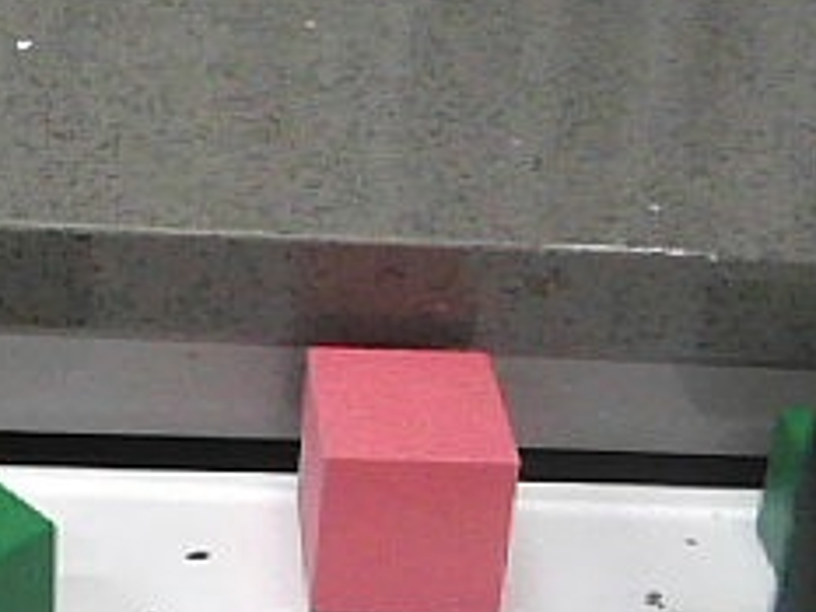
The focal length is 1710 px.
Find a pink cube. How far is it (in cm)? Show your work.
Position in the image: (404, 428)
Endpoints: (304, 480), (514, 488)
Apparent size = sqrt((514 - 304)^2 + (488 - 480)^2) = 210 px
Physical size: about 6.2 cm
Depth = focal length * physical size / apparent size = 1710 * 6.2 / 210 = 50.5 cm
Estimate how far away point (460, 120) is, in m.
0.648
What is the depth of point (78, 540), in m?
0.559
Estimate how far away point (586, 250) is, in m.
0.562
